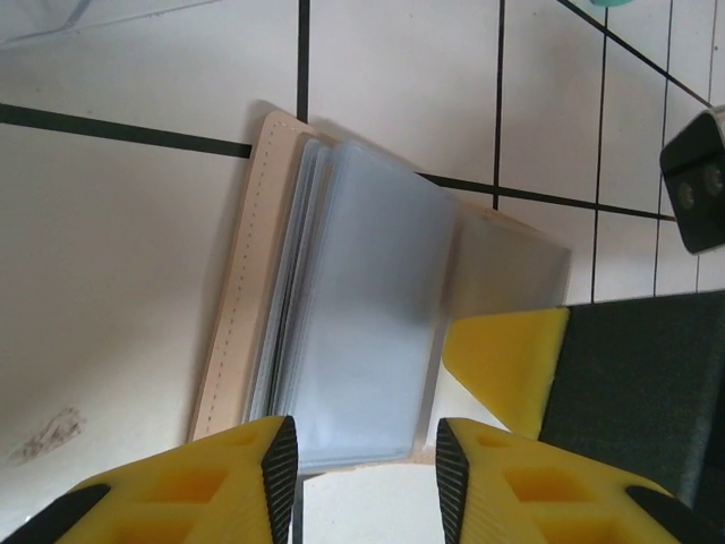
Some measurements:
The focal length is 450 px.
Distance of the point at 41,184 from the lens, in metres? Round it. 0.10 metres
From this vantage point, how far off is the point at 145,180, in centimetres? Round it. 11 centimetres
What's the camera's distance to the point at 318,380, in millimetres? 135 millimetres
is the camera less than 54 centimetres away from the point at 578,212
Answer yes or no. yes
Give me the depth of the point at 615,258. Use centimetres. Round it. 28 centimetres
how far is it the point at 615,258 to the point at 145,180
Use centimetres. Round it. 27 centimetres
